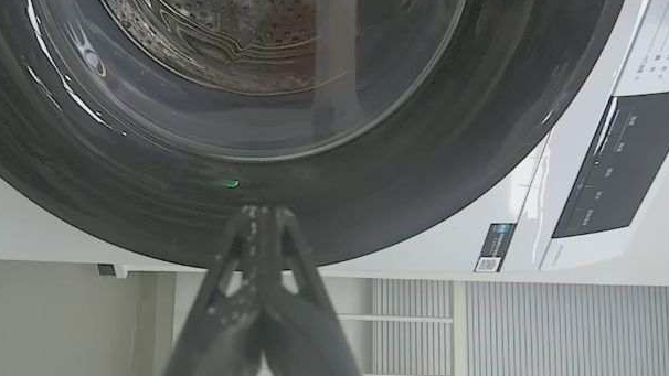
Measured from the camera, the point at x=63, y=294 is 45.4in away.
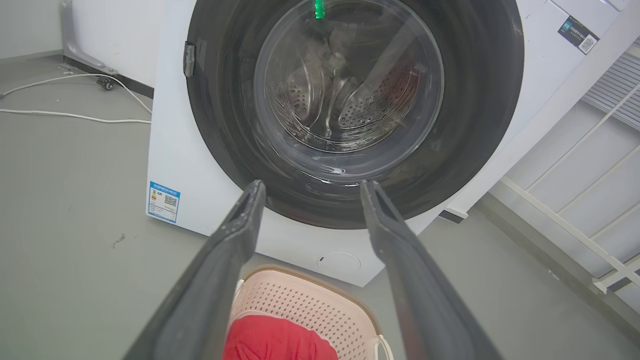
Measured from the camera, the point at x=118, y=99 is 39.0in away.
